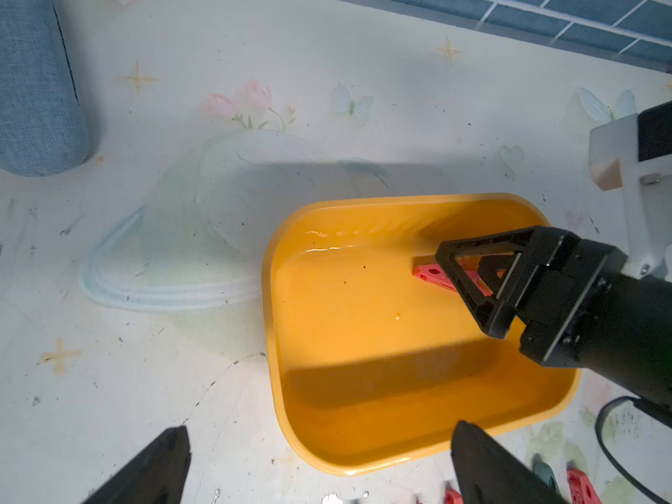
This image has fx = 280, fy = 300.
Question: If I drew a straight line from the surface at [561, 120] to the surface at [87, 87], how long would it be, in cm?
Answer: about 50.9cm

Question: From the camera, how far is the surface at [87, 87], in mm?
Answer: about 224mm

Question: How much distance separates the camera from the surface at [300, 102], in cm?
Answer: about 27.9cm

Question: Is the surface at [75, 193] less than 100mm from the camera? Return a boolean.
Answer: false

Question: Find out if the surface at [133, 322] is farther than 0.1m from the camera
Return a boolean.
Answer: true

